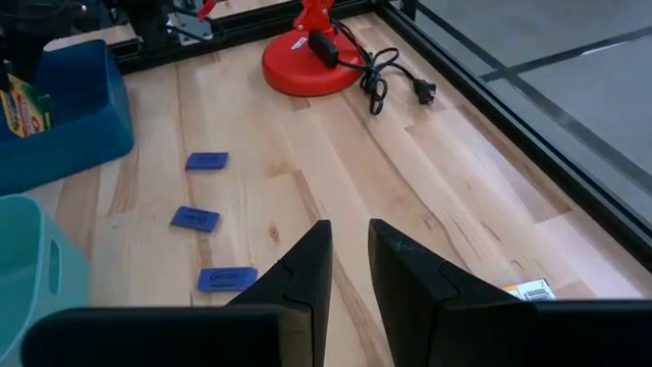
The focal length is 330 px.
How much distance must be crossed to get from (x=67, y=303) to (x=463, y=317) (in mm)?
297

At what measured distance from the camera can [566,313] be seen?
1.38 inches

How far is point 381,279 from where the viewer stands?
0.303 feet

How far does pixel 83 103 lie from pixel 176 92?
0.443ft

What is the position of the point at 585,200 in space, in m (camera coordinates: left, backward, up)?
(-0.243, -0.305, -0.018)

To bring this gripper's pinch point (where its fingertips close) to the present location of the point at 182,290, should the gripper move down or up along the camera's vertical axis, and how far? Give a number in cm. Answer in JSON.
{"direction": "down", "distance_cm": 7.7}

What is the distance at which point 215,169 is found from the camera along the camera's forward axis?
37.6 cm

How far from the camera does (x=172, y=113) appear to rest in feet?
1.47

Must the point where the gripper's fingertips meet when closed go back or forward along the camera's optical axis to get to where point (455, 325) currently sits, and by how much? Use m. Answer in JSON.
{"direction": "back", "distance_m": 0.055}

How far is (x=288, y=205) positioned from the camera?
0.34 meters

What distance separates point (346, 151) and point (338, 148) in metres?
0.01

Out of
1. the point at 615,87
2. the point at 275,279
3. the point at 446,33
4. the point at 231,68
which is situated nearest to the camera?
the point at 275,279

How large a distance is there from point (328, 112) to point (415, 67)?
15.0cm

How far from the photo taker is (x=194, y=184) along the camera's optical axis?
0.36 metres

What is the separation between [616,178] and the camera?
4.412 ft

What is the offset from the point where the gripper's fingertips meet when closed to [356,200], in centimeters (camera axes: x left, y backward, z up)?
(-2.2, -22.5, -0.1)

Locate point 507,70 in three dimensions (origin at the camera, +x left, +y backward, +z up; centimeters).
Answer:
(-104.4, -186.3, 62.2)

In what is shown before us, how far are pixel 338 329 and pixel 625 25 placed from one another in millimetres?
2806

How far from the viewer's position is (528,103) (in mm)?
1681

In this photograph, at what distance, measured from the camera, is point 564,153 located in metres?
0.33

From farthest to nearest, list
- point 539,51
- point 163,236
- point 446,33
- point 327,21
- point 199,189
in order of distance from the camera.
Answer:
point 446,33 > point 539,51 > point 327,21 > point 199,189 > point 163,236

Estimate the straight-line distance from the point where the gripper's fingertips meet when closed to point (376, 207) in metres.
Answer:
0.22

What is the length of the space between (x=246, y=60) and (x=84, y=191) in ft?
0.95

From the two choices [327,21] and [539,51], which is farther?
[539,51]

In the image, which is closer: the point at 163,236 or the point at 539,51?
the point at 163,236

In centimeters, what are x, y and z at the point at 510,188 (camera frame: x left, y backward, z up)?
(-18.7, -32.9, -0.7)

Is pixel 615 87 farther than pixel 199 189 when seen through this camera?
Yes
